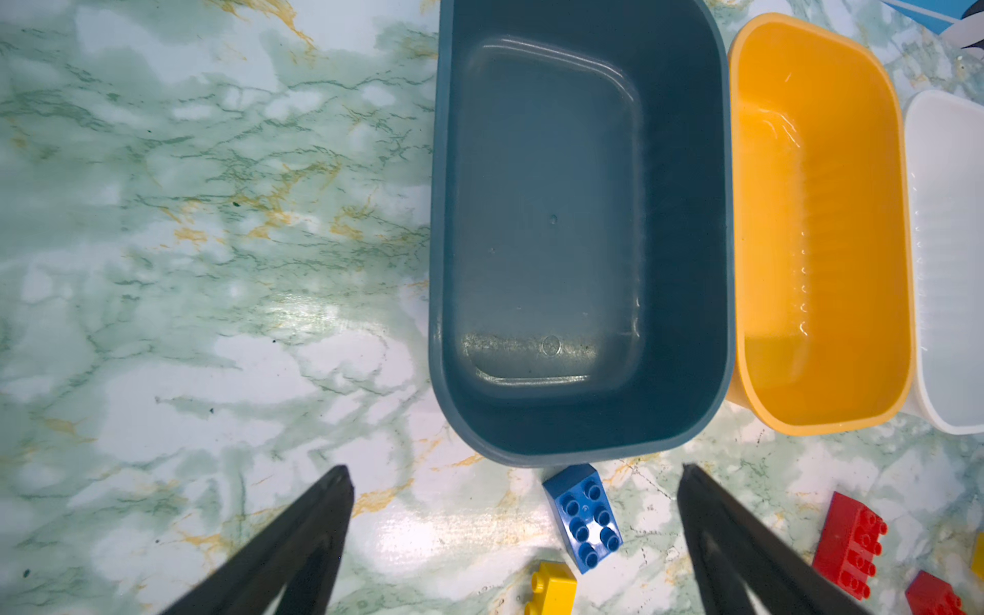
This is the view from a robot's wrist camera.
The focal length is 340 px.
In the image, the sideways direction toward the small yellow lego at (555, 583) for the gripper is right.
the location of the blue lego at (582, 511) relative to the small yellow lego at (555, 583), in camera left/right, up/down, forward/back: 0.02 m to the right, 0.04 m up and 0.00 m forward
